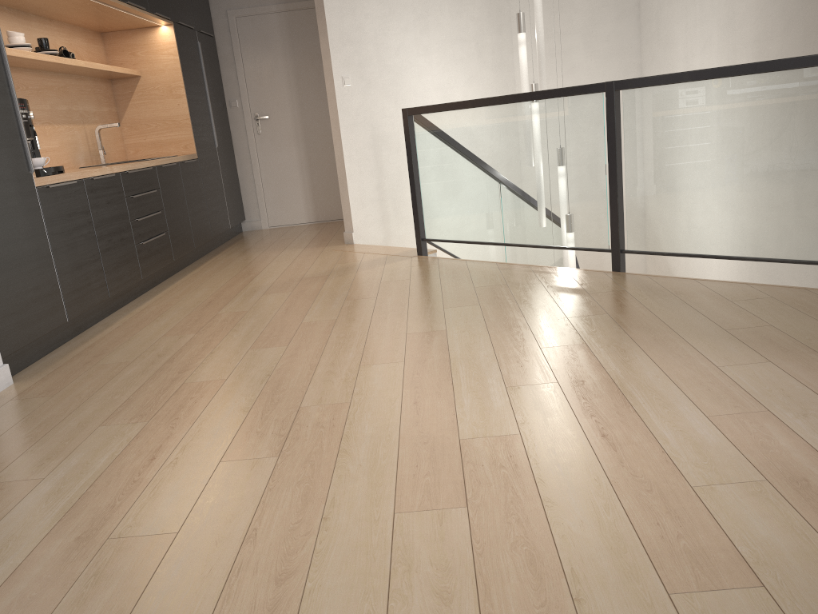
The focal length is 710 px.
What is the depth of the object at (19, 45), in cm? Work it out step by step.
Opposite edges: (4, 45), (31, 45)
Actual size ~ 16.2 cm
Apparent size = 31 - 4 = 27 px
Depth = focal length * actual size / apparent size = 710 * 16.2 / 27 = 426.0 cm
